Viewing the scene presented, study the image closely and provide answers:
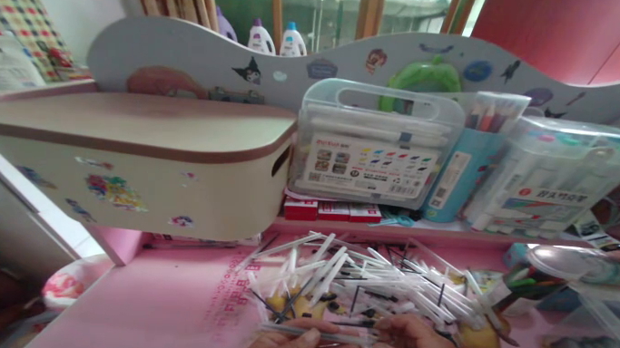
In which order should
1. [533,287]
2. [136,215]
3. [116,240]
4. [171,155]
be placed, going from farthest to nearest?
[116,240]
[533,287]
[136,215]
[171,155]

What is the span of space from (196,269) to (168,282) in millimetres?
43

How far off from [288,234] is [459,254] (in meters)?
0.315

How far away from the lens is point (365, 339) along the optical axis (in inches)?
9.45

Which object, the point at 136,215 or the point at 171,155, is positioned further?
the point at 136,215

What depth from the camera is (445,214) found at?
1.099 feet

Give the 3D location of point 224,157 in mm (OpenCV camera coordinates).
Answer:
(-61, -14, 220)

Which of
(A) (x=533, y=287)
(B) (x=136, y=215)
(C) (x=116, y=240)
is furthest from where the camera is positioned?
(C) (x=116, y=240)

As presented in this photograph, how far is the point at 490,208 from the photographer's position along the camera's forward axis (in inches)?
11.62

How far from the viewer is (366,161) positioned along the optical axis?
31.1cm

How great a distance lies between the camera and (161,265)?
42.7 centimetres

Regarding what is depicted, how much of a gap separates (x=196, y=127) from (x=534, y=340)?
0.516 metres

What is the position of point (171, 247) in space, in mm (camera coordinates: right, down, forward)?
(-230, 164, 465)

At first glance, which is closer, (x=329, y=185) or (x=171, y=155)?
(x=171, y=155)

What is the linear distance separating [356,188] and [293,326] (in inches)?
8.33

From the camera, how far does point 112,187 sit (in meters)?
0.244

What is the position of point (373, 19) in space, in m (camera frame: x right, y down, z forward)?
(0.445, -1.338, 2.201)

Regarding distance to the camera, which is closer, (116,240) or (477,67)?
(477,67)

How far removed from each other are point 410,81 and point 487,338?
1.398 feet

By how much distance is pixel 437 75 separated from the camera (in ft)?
1.039

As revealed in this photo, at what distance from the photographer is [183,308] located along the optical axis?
1.135ft

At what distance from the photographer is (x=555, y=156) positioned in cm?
24.9

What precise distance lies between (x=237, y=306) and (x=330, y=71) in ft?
1.309
